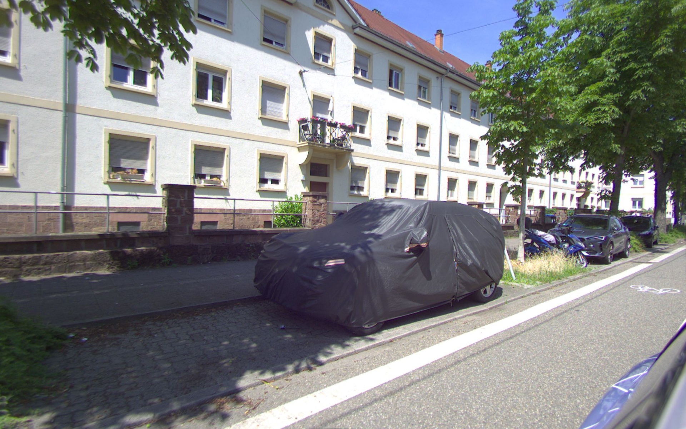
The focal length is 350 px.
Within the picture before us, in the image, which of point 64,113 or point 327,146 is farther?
point 327,146

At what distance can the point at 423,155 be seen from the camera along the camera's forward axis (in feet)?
74.1

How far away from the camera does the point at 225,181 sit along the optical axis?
14293 millimetres

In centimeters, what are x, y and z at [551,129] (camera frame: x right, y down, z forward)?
(563, -206, 937)

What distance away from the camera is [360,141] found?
62.2 ft

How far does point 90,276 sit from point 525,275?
8677mm

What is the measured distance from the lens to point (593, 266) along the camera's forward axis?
10220 millimetres

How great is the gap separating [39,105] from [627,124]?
21.7m

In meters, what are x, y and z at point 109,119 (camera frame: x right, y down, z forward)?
(-7.52, -2.88, 11.67)

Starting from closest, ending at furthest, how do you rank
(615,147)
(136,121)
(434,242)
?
(434,242) → (136,121) → (615,147)

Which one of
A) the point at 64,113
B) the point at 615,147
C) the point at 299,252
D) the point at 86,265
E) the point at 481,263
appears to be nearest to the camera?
the point at 299,252

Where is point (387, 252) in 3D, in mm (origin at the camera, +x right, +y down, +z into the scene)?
(621, 505, 4445)

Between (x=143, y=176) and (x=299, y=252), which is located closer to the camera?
(x=299, y=252)

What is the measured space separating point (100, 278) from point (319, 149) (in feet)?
40.5

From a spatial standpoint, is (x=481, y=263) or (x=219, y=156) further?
(x=219, y=156)

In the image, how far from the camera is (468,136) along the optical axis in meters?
26.0

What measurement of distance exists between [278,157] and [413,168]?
9.48 meters

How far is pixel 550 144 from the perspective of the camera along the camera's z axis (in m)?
15.7

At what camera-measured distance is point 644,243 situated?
49.7 ft

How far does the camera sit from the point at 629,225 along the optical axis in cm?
1529

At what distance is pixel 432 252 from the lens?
494cm

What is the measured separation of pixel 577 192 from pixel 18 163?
161 feet

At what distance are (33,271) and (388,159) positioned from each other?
16981 millimetres
